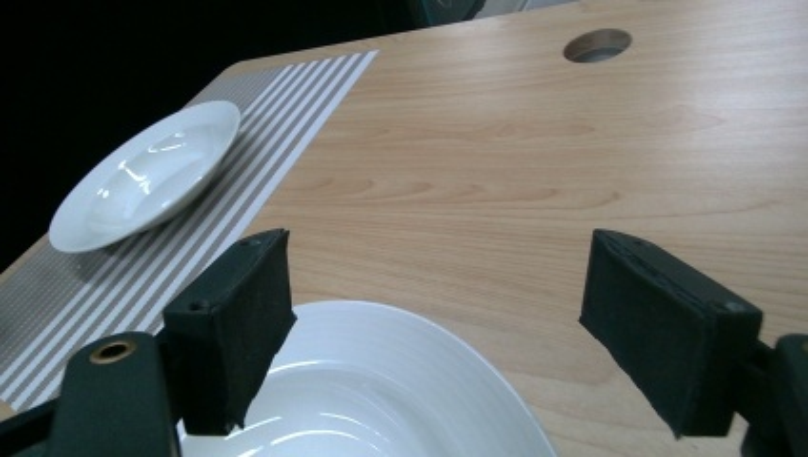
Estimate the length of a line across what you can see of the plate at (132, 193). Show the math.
Physical size ≈ 19.6 cm
Edge pixels: (52, 244), (239, 119)
Size in pixels = √((239 - 52)² + (244 - 119)²) = 225 px
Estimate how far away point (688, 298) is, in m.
0.07
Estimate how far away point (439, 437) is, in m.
0.14
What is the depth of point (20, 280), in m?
0.42
